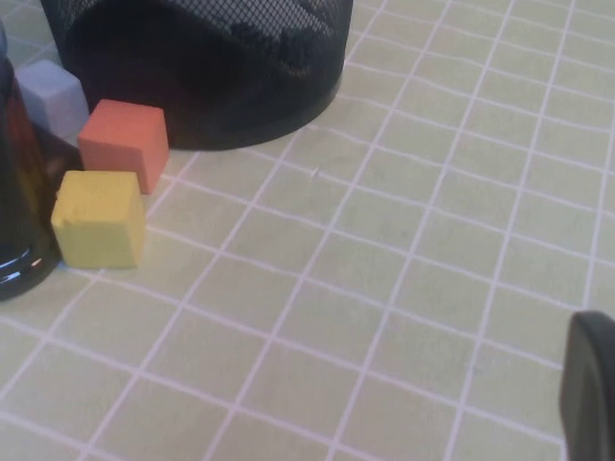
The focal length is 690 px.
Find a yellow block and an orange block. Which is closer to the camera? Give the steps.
Yellow block: pixel (99, 217), depth ≈ 34.2 cm
Orange block: pixel (123, 145), depth ≈ 38.0 cm
Depths: 34.2 < 38.0
Closer: yellow block
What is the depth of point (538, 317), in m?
0.374
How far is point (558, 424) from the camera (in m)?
0.332
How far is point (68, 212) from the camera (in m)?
0.343
